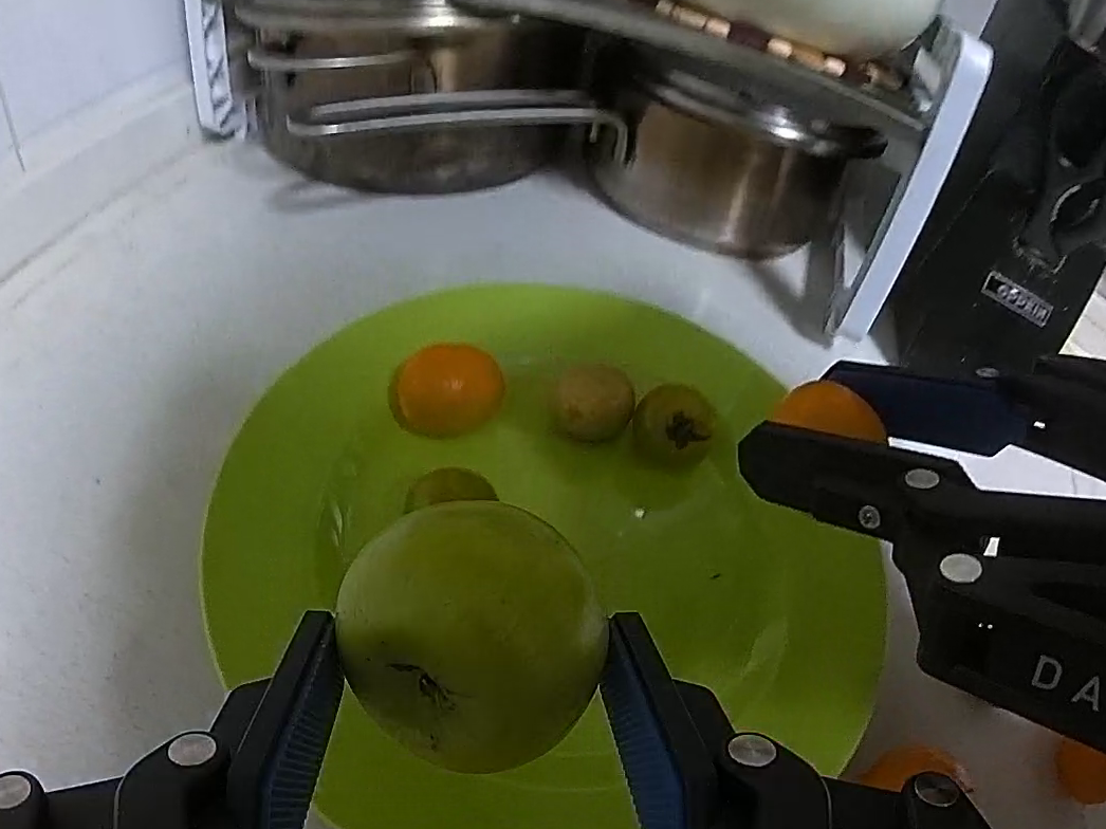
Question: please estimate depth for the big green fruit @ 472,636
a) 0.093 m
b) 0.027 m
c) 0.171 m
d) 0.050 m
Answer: a) 0.093 m

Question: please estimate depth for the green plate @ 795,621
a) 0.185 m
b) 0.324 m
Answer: a) 0.185 m

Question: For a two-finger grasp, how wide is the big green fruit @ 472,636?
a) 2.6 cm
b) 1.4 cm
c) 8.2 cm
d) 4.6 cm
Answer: d) 4.6 cm

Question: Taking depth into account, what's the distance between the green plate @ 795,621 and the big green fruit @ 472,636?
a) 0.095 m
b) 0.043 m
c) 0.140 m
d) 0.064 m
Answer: c) 0.140 m

